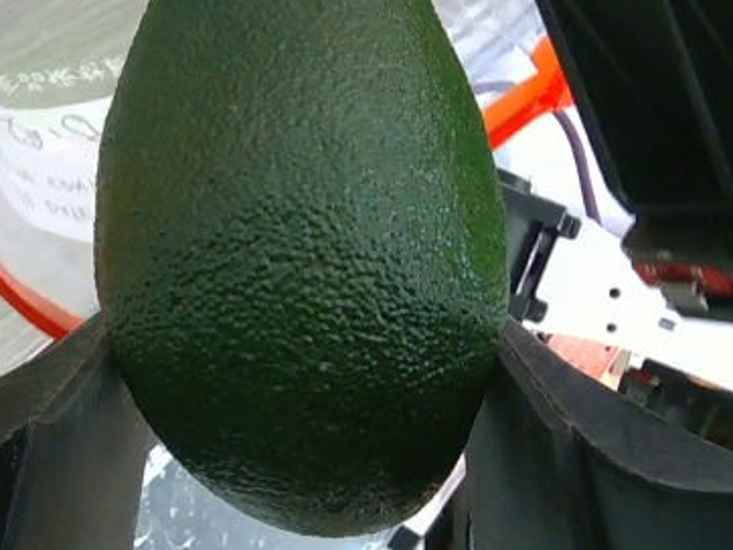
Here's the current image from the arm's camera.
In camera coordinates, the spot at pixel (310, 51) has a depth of 10.1 cm.
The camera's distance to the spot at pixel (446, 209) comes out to 10.6 cm.
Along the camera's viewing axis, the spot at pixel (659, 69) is 14.2 cm out.
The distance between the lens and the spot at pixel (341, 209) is 10.0 cm.
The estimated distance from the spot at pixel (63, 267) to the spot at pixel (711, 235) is 28.6 cm.
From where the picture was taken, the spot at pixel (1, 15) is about 28.0 cm away.
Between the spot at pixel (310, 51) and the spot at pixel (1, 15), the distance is 23.1 cm.
